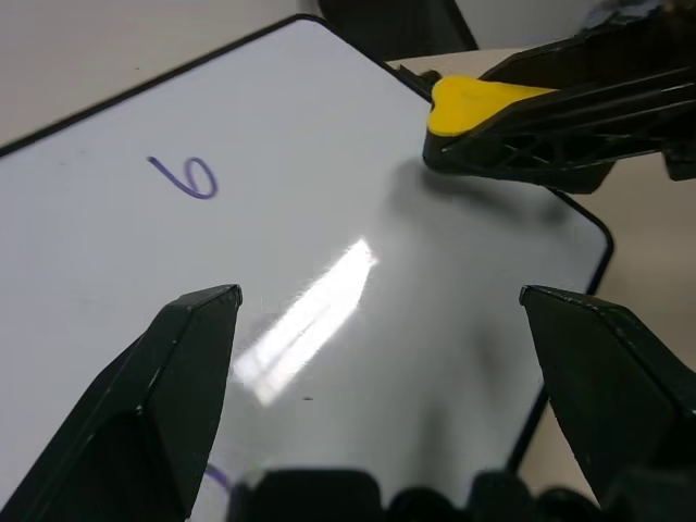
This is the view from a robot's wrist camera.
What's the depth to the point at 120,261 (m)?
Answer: around 0.135m
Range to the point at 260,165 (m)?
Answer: around 0.169m
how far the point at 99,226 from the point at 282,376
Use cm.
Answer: around 7.7cm
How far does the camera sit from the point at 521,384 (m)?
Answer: around 0.150m
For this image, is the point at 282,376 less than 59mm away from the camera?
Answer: no
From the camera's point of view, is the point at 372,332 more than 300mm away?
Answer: no
